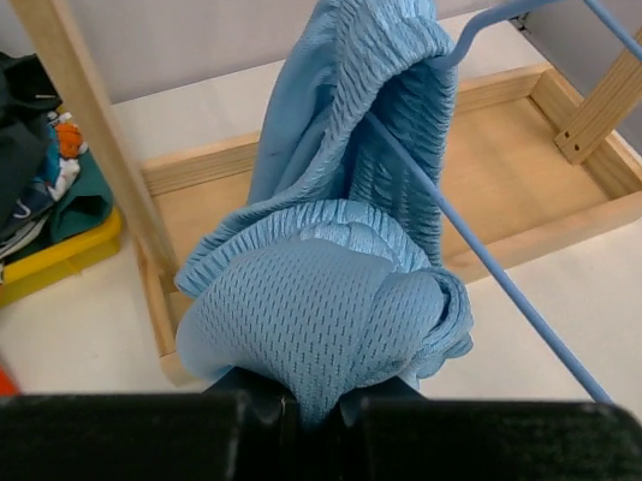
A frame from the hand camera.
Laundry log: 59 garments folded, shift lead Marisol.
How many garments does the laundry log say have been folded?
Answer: The log says 59 garments have been folded.
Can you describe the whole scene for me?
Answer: A black gripper at the bottom of the view is at a light blue mesh garment with a gathered, stretchy band, with a blue rod passing by it. Behind it are a wooden frame on a pale surface and, on the left, a yellow container of assorted cloth.
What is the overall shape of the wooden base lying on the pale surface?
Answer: Rectangular
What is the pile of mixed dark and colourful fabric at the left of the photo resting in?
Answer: The pile of fabric is in a yellow bin.
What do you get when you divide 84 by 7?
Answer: Twelve
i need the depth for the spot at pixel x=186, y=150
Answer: 51.5 cm
